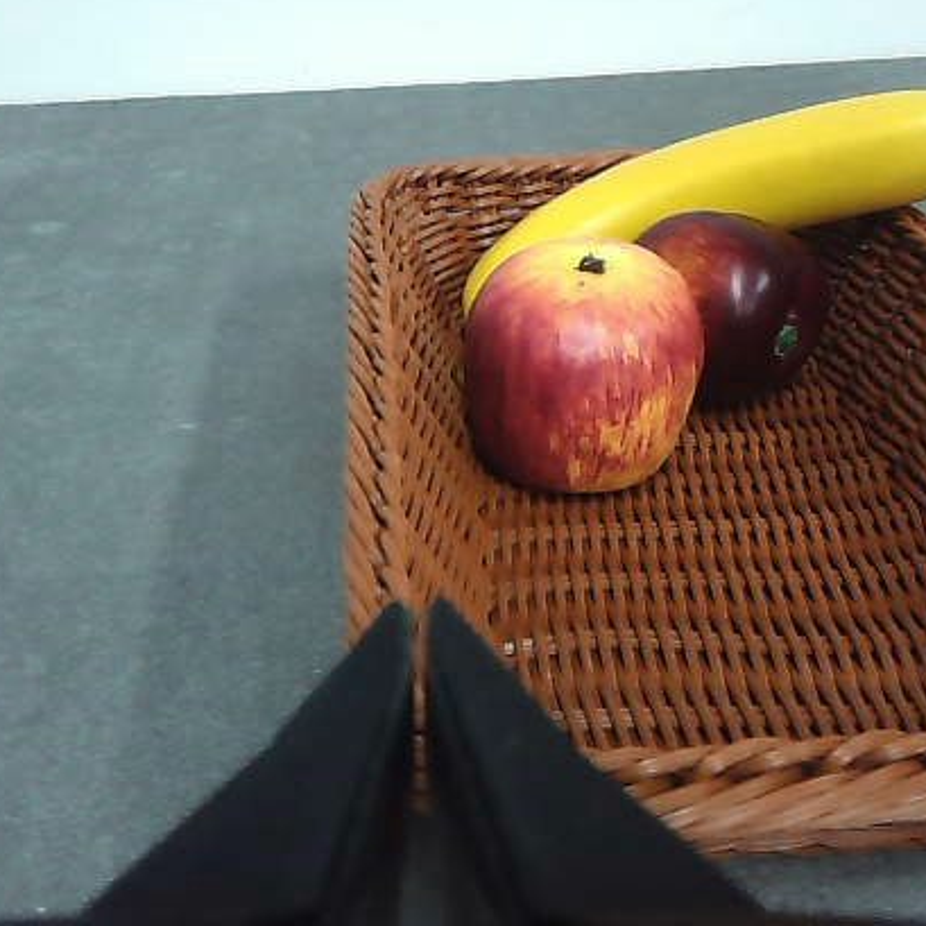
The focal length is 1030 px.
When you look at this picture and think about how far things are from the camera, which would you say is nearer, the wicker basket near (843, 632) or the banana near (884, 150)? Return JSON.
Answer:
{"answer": "wicker basket"}
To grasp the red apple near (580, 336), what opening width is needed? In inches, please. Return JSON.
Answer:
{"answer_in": 2.6}
